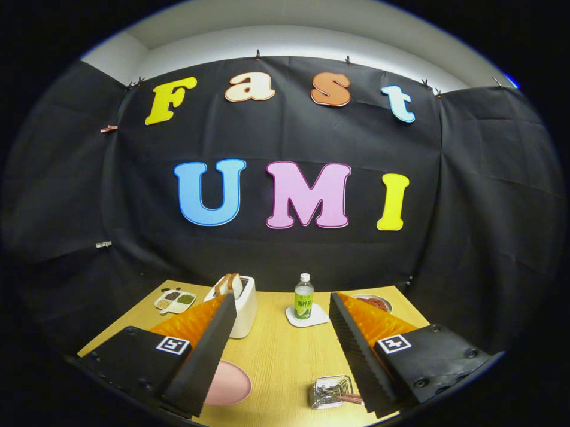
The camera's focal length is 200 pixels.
Tell me the distance between the camera and the white toaster @ column 244, row 306. In inches, please. -> 19.4
i need the depth for the green bottle @ column 303, row 297
In inches, please. -> 22.5
Pixel column 259, row 159 is how far from the camera? In inches, please. -> 31.3
Pixel column 370, row 220 closer than 50 inches to the lens? True or false? -> True.
Tell me how far into the scene pixel column 175, row 177 sits, measured from the camera. In inches, please. -> 31.3
Give me the range from the camera to pixel column 193, row 189. In inches, please. -> 31.6
I need to know if pixel column 253, row 236 is closer than 80 inches to the camera. True or false? -> True.
Report the depth value at pixel column 158, row 204. In inches, please. -> 31.9
